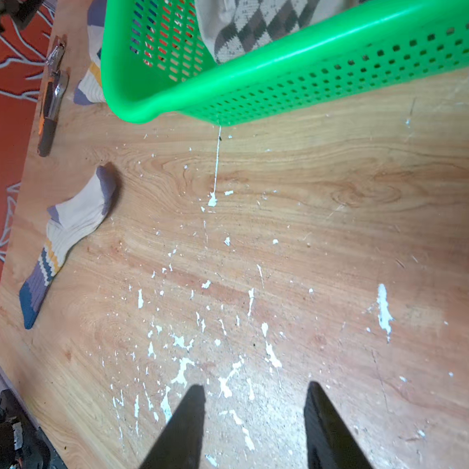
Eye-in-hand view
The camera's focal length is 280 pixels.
Operator: Identify whether the green basket at (405, 29) is left or right of the gripper in the image.
Robot: Right
Operator: Identify whether the matching sock at (78, 215) is left or right of the gripper in the image.
Robot: Left
Operator: How much does the wrist need to advance for the fingertips to be even with the matching sock at (78, 215) in cm?
Robot: 31.3 cm
Operator: Going by the picture from the wrist, should the gripper shift up or shift down to point at the green basket at (405, 29)?
Robot: Up
Operator: how far ahead of the gripper tips is the green basket at (405, 29) along its axis
In cm, please.
Robot: 6.4 cm
